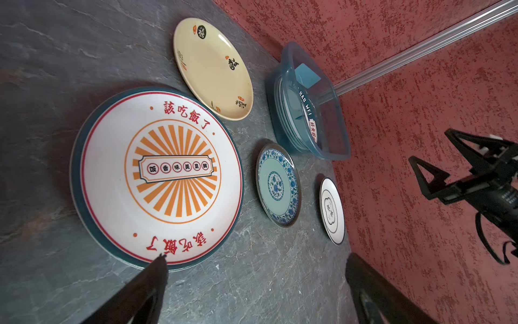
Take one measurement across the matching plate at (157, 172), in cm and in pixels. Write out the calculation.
Actual size ≈ 17.8 cm
Opposite edges: (70, 170), (242, 187)
Apparent size = √((242 − 70)² + (187 − 170)²) = 173 px
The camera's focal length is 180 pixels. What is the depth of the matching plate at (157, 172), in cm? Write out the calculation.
Depth = focal length × actual size / apparent size = 180 × 17.8 / 173 = 18.5 cm
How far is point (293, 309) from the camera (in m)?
0.318
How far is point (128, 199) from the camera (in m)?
0.167
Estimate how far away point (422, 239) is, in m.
0.581
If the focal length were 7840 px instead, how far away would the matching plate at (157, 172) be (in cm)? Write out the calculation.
Depth = focal length × actual size / apparent size = 7840 × 17.8 / 173 = 806.7 cm
